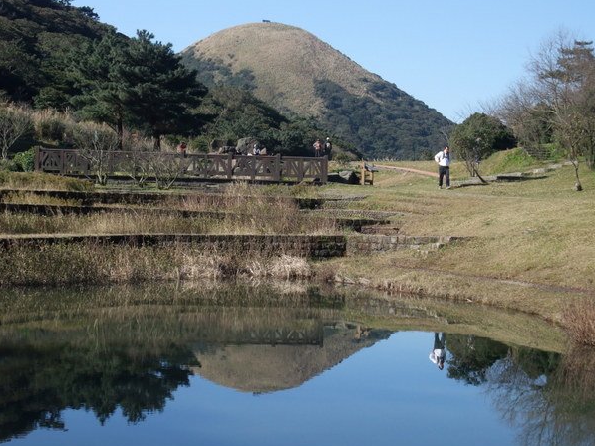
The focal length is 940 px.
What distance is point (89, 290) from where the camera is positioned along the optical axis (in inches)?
807

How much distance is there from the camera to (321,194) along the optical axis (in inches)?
1321

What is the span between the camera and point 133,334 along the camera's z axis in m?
16.2

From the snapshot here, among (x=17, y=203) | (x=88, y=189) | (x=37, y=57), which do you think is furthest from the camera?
(x=37, y=57)

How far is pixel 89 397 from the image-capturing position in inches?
474

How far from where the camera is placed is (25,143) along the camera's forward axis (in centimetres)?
4405

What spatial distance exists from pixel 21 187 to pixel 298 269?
10418 mm

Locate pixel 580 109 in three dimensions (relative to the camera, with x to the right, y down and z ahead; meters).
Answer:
(10.83, -4.37, 36.05)

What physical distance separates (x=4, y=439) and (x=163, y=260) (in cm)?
1256

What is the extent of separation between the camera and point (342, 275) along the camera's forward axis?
75.3 ft

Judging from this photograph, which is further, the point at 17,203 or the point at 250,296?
the point at 17,203

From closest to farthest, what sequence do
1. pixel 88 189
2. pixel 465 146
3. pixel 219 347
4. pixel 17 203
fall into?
pixel 219 347 < pixel 17 203 < pixel 88 189 < pixel 465 146

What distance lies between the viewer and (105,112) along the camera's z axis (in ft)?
160

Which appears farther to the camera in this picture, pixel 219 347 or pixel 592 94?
pixel 592 94

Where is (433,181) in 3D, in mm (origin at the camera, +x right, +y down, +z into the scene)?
(6042, -1844, 42041)

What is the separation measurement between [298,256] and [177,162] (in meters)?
13.2

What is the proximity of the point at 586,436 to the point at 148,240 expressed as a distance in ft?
46.4

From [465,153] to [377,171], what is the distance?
552 inches

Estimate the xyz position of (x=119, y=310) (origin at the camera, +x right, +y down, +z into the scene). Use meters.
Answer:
(-3.49, 1.71, 18.48)

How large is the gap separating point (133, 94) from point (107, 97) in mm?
1515

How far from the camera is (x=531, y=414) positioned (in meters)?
11.8

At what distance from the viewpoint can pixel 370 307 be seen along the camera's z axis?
1958 cm
